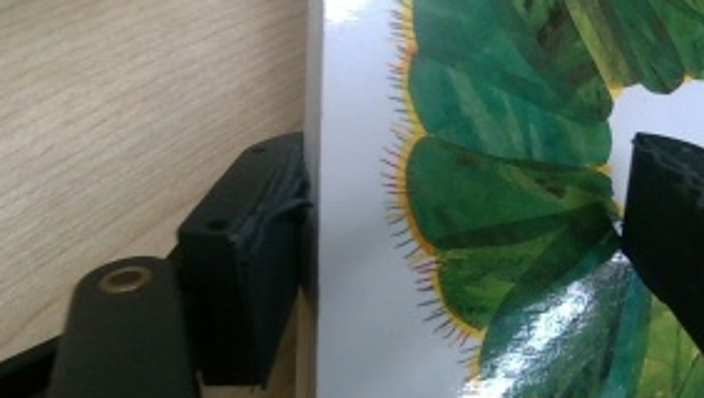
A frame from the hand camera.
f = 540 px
Q: Work out how far the caterpillar book located at (585,115) is from the spot at pixel (640,33). In centimetres, please. Reply in plain English.
A: Roughly 2.5 cm.
Q: How much is the distance from the spot at pixel (274,6) to the spot at pixel (496,292) in centimetres? Reply in plain English.
A: approx 8.6 cm
Q: Tell me the distance from the viewpoint to the caterpillar book located at (585,115). In centimetres, please. Reply in plain English.
A: Around 9.1 cm.
Q: camera to the spot at pixel (140,68) distance pls
In centimetres, please. Reply in plain English.
A: The camera is 12.0 cm from the spot at pixel (140,68).
Q: the depth at the spot at pixel (648,78) in centimetres? Reply in plain English.
A: Roughly 9.7 cm from the viewpoint.
Q: Please tell me the depth of the spot at pixel (361,309) as seen from the camera. In centimetres, please. Reply in plain English.
A: The depth is 7.9 cm.
Q: what is distance of the spot at pixel (640,33) to the camera
In centimetres, please. Reply in plain English.
A: Estimated at 9.8 cm.
Q: Distance from camera: which is greater, the spot at pixel (496,292) or the spot at pixel (274,6)? Reply in plain English.
A: It would be the spot at pixel (274,6).
